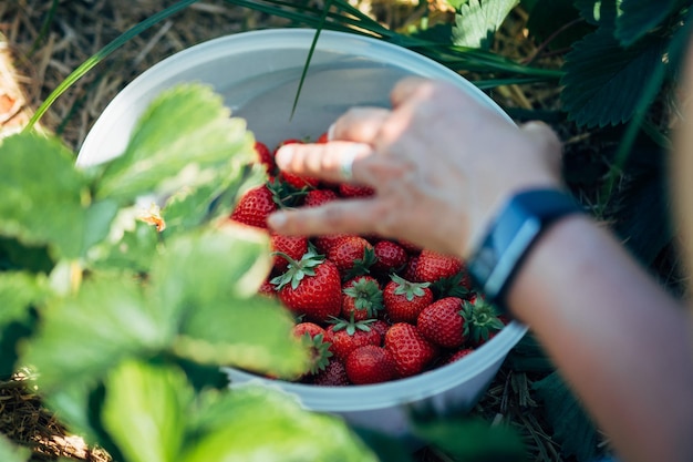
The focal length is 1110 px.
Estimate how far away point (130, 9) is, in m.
0.865
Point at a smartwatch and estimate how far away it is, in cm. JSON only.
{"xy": [515, 239], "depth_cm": 46.1}
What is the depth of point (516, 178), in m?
0.471
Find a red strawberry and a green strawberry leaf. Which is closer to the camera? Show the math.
Red strawberry: pixel (311, 287), depth ≈ 65.1 cm
Green strawberry leaf: pixel (178, 146), depth ≈ 42.0 cm
Depths: 42.0 < 65.1
Closer: green strawberry leaf
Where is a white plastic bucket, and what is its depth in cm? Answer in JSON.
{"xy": [320, 102], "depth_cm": 73.8}
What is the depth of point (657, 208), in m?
0.744
